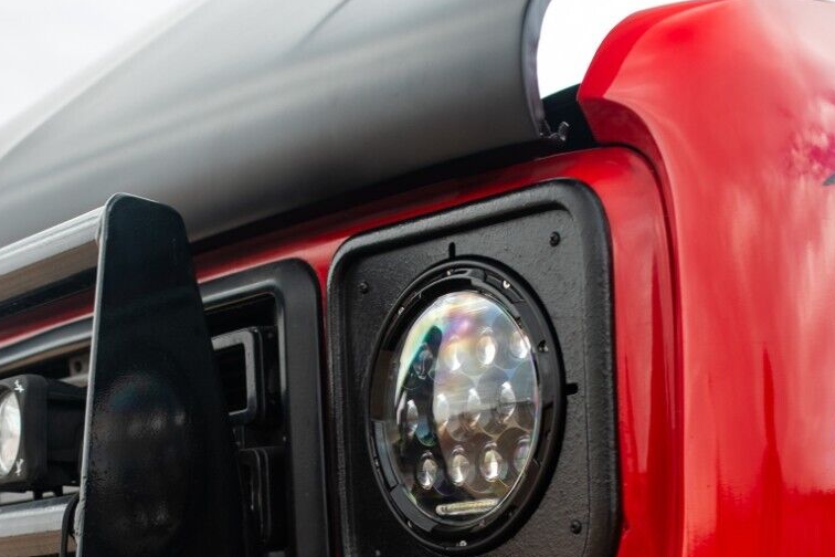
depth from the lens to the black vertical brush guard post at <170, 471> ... 154 cm
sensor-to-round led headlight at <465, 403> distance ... 148 cm
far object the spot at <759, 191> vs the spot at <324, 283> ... The spot at <324, 283>
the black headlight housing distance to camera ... 143 cm
